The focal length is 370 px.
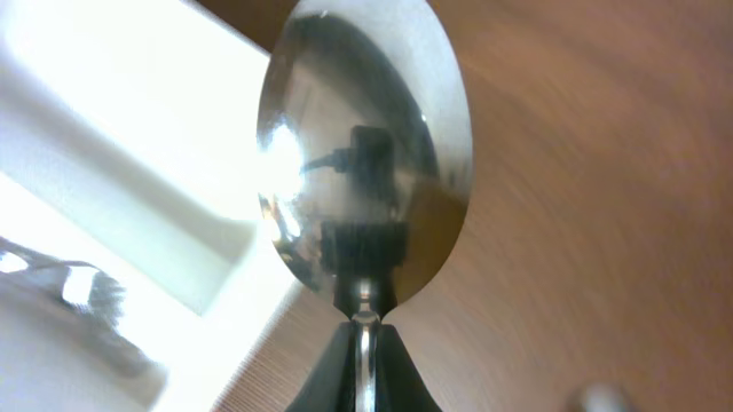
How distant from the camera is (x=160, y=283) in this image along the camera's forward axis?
0.214 metres

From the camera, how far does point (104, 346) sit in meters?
0.218

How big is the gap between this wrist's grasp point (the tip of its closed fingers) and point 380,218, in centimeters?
3.6

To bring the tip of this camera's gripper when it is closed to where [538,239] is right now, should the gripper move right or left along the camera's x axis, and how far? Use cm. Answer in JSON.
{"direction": "right", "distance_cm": 9.8}

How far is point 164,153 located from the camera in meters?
0.210

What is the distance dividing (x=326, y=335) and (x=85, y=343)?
5.69 inches

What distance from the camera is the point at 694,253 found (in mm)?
201

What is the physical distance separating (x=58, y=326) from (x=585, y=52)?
34.0 cm

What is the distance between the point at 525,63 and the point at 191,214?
8.03 inches

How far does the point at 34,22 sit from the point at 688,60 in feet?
1.199

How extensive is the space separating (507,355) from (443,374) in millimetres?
38

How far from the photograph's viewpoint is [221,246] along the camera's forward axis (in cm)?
21.0

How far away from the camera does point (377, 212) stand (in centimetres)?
7.8

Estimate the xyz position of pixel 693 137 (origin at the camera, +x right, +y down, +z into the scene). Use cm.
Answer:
(17.9, -3.6, 19.9)

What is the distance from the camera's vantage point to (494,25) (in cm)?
20.3

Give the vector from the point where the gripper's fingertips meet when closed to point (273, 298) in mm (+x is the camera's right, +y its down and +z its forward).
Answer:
(-40, 7, 70)

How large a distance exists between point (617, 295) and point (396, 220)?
7.45 inches

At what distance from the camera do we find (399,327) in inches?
8.31

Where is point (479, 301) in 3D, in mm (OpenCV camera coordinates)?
(65, 55, 208)

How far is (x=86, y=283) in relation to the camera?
8.50 inches

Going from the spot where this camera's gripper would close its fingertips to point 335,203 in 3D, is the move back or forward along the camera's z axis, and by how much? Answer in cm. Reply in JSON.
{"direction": "back", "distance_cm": 1.8}

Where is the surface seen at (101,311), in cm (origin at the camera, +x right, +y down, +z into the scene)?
(-15.4, 6.3, 21.7)
